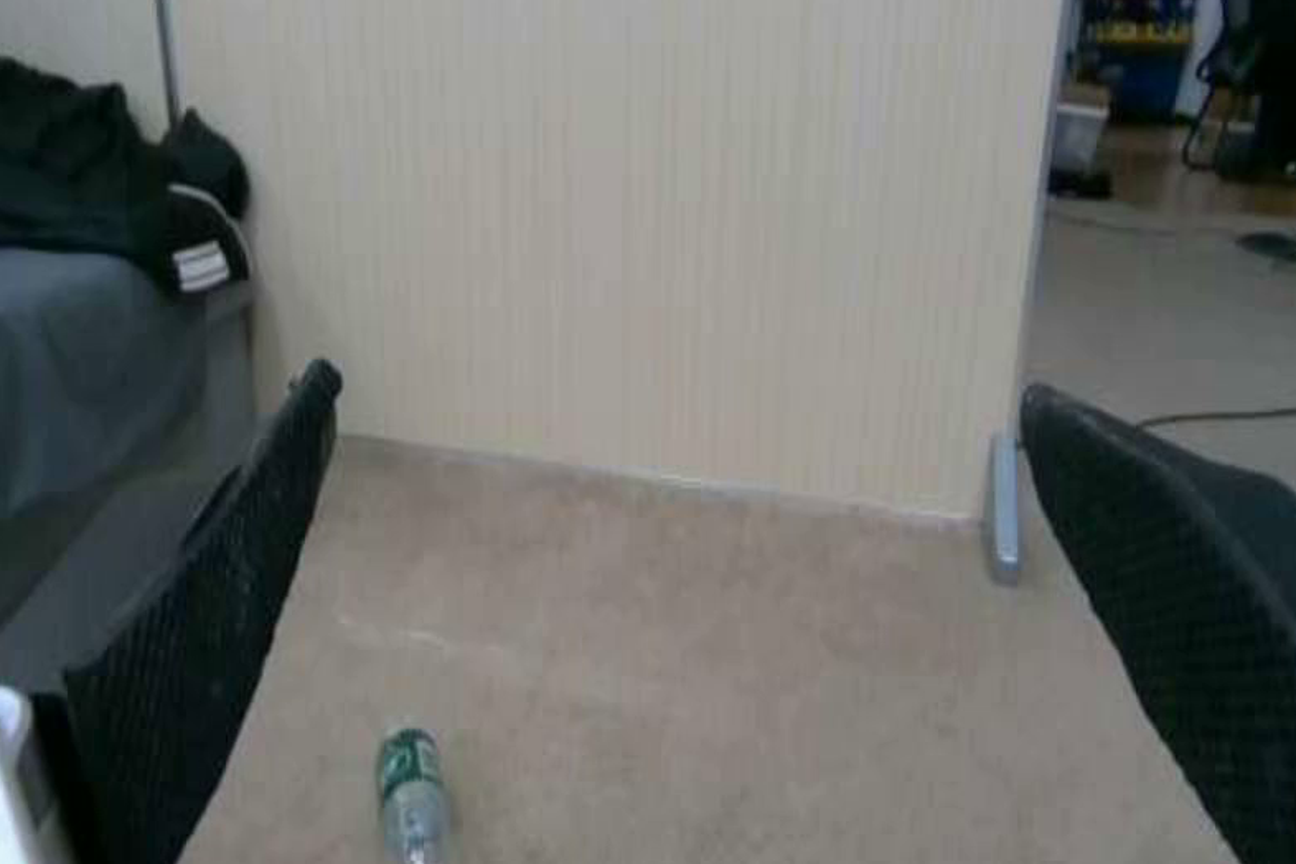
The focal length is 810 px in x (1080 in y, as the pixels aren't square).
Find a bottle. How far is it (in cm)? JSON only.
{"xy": [414, 818], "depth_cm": 67.8}
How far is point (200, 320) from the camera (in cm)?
121.0
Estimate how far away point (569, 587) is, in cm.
104.3
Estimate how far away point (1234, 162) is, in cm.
420.6
